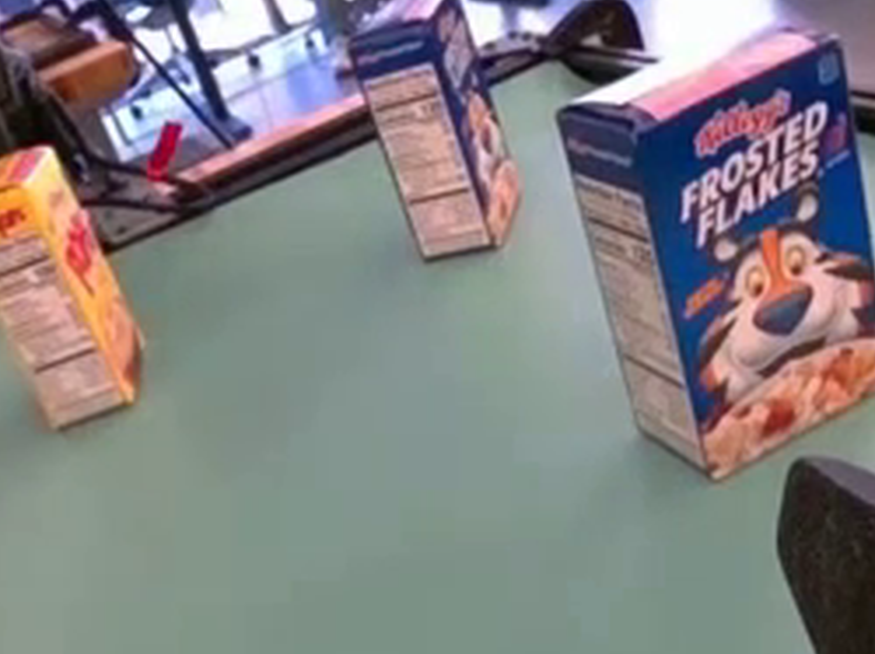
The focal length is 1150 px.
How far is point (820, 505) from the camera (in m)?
0.11
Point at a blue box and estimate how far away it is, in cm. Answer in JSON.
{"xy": [712, 148], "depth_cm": 32.7}
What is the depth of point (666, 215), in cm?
32.9
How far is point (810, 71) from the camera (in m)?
0.33
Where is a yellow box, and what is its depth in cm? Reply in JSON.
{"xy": [43, 271], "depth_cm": 53.6}
